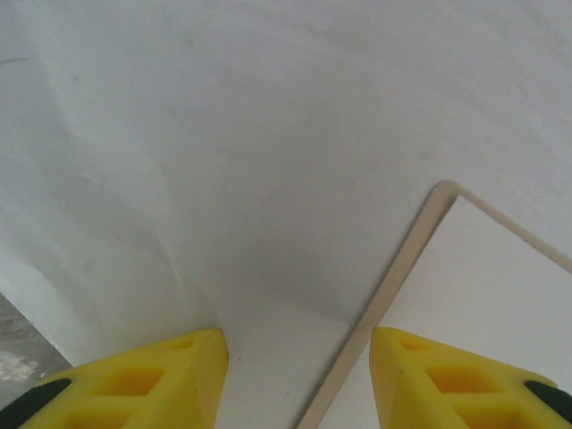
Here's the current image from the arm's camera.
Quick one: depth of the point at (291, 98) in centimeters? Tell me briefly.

Looks like 8.6 centimeters.

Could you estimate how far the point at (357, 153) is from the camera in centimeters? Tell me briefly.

Around 9.2 centimeters.

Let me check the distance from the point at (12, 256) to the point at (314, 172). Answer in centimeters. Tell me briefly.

That's roughly 7.2 centimeters.

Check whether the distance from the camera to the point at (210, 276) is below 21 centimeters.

Yes

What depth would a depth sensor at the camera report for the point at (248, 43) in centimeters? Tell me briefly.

I'd estimate 8.1 centimeters.

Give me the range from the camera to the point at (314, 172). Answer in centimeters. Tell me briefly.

The depth is 9.0 centimeters.

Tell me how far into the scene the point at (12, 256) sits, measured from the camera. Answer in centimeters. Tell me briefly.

Maybe 7.7 centimeters.

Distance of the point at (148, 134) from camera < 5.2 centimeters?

No

